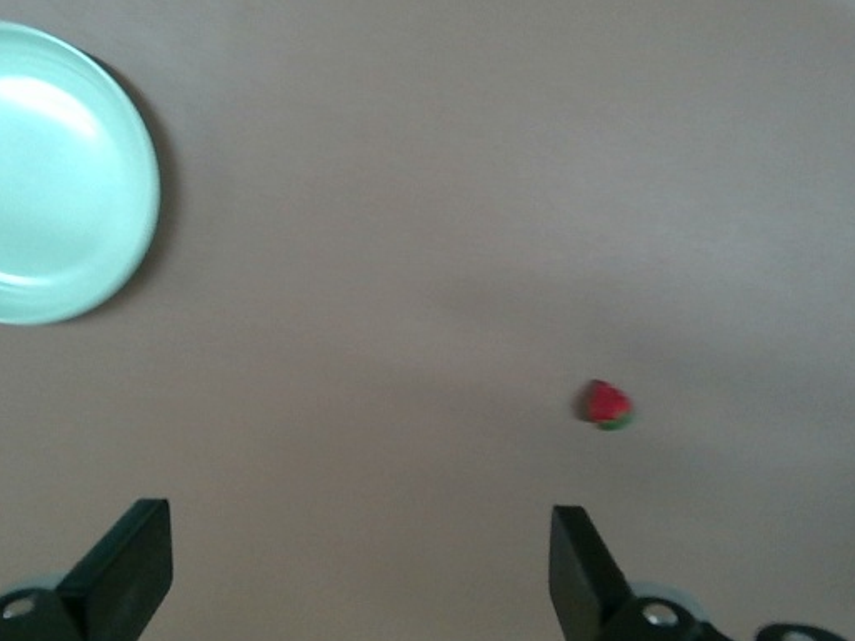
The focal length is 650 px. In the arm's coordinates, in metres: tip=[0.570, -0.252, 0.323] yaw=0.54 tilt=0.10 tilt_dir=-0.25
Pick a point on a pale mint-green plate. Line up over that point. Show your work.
Pale mint-green plate: at (14, 180)
Spot straight below the gripper: (359, 313)
Gap right in the picture ≈ -0.238 m
Gap up in the picture ≈ 0.102 m
Picture right, in the arm's axes = (cos(yaw), sin(yaw)) = (cos(0.54), sin(0.54)) = (0.858, 0.514)
Picture up, in the arm's axes = (-sin(yaw), cos(yaw)) = (-0.514, 0.858)
Move = gap right · picture right + gap up · picture up = -0.238 · (0.858, 0.514) + 0.102 · (-0.514, 0.858) = (-0.257, -0.035) m
Target = tip + move = (0.570, -0.252) + (-0.257, -0.035) = (0.313, -0.287) m
Distance to move = √((-0.257)² + (-0.035)²) = 0.259 m
Lined up before moving (within 0.02 m)? 0.259 ≥ 0.02, so no
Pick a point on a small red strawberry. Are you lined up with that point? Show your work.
Small red strawberry: at (605, 405)
Spot straight below the gripper: (359, 313)
Gap right in the picture ≈ 0.185 m
Gap up in the picture ≈ -0.073 m
Picture right, in the arm's axes = (cos(yaw), sin(yaw)) = (cos(0.54), sin(0.54)) = (0.858, 0.514)
Picture up, in the arm's axes = (-sin(yaw), cos(yaw)) = (-0.514, 0.858)
Move = gap right · picture right + gap up · picture up = 0.185 · (0.858, 0.514) + (-0.073) · (-0.514, 0.858) = (0.196, 0.032) m
Target = tip + move = (0.570, -0.252) + (0.196, 0.032) = (0.766, -0.220) m
Distance to move = √(0.196² + 0.032²) = 0.199 m
Lined up (within 0.02 m)? 0.199 ≥ 0.02, so no
